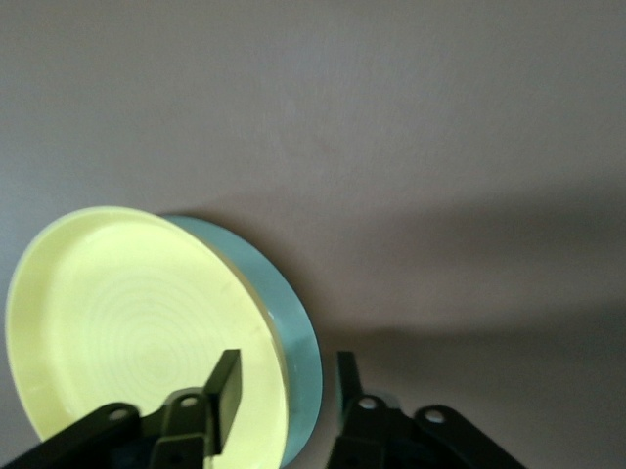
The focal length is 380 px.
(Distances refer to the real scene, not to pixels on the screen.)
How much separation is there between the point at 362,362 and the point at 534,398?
0.09 meters

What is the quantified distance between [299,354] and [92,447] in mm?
117

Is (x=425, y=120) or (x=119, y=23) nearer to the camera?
(x=425, y=120)

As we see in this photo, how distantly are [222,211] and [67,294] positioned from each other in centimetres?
12.7

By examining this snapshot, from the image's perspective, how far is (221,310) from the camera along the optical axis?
215 mm

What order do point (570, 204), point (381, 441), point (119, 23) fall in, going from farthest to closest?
point (119, 23)
point (570, 204)
point (381, 441)

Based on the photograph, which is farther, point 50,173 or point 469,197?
point 50,173

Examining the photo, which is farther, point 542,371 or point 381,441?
point 542,371

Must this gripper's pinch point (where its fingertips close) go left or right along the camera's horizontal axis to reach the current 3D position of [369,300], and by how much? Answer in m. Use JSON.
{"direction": "right", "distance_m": 0.040}

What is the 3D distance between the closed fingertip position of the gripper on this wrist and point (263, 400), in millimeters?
63

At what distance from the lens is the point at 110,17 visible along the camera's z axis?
228 millimetres

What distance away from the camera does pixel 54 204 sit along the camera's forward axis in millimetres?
267

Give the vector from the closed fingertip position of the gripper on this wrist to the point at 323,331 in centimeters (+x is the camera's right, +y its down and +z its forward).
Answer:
(1.5, -0.6, 5.0)

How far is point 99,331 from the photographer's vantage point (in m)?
0.25

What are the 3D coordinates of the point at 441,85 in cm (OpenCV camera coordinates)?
(5.9, -7.0, 17.5)

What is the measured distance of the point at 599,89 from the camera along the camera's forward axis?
156mm

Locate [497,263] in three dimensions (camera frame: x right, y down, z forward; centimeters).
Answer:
(8.7, 1.3, 18.0)

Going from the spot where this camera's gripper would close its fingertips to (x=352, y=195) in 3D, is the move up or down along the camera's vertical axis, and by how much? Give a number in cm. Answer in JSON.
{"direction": "up", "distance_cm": 8.1}

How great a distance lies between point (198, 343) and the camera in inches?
8.87

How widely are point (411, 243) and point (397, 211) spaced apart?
0.02 m

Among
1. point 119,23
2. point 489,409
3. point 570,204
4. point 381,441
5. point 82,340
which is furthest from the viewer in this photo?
point 82,340

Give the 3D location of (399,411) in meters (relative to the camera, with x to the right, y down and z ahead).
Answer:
(0.027, 0.056, 0.120)

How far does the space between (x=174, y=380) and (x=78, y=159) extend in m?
0.16

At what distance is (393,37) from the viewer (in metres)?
0.18

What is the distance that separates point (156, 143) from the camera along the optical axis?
23.1 cm

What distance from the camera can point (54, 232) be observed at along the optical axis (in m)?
0.22

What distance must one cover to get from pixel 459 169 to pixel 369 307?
0.08m
